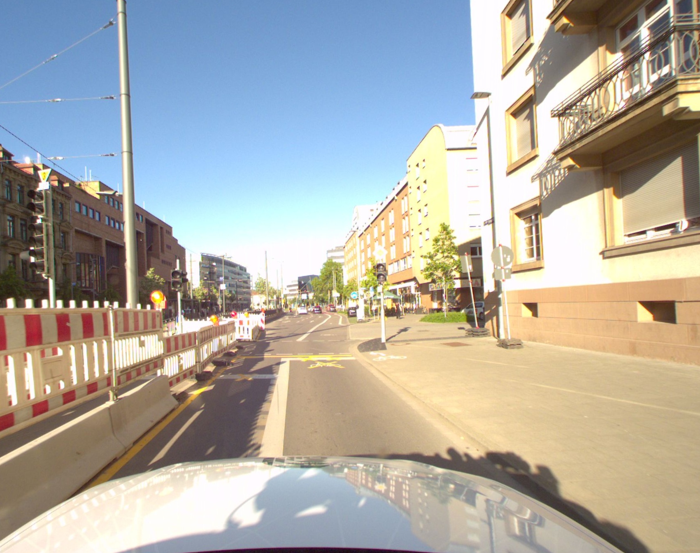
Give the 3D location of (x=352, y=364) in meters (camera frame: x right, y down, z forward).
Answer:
(-0.01, 2.31, 10.57)

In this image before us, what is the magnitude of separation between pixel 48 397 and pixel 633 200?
11050mm

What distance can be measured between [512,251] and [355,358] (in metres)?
5.29

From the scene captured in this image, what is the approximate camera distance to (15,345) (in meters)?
2.61

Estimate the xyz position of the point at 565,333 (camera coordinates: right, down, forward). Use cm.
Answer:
(553, 153, 1143)

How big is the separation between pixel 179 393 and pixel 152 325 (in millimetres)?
1346

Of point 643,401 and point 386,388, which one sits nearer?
point 643,401

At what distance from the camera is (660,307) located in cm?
913

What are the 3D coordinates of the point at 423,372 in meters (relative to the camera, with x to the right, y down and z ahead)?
(1.44, 1.99, 8.46)

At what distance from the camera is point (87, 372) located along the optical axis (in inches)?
140

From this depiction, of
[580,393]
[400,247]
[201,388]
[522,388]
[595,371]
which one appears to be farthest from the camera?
[400,247]

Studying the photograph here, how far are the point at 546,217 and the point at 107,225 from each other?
6240 cm

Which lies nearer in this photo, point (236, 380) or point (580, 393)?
point (580, 393)

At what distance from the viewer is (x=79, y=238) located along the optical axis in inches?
2005

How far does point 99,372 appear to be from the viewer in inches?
148

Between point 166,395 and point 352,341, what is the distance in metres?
12.1

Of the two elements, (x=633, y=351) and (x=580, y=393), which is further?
(x=633, y=351)

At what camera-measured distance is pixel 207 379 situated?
8124 millimetres

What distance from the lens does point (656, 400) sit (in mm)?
5700

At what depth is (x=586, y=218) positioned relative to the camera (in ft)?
35.2

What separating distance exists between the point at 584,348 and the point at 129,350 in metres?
10.4

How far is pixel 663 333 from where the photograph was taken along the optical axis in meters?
8.69

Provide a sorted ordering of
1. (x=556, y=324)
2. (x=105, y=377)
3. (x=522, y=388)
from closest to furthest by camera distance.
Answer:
(x=105, y=377) → (x=522, y=388) → (x=556, y=324)
